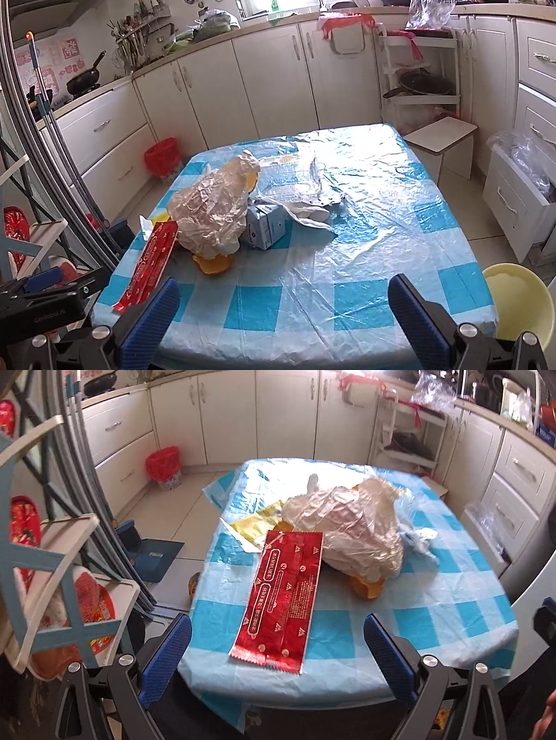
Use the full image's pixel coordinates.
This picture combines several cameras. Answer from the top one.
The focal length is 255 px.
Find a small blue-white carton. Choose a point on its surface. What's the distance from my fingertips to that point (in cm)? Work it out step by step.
Where the fingertips would meet: at (285, 278), depth: about 12.9 cm
Small blue-white carton: at (265, 226), depth: about 30.0 cm
Forward = object depth - fingertip depth = 30.0 - 12.9 = 17.1 cm
Right of the fingertips: about -2.2 cm
Down from the fingertips: about -1.4 cm
Total distance = sqrt(forward^2 + right^2 + down^2) = sqrt(17.1^2 + (-2.2)^2 + (-1.4)^2) = 17.3 cm
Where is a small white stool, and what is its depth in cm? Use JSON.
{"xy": [444, 141], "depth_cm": 75.3}
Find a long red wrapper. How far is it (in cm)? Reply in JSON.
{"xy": [149, 261], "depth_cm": 31.2}
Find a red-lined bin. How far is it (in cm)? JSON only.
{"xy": [163, 160], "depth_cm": 143.8}
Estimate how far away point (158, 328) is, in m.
0.087
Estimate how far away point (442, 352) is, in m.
0.060
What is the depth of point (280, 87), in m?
1.287
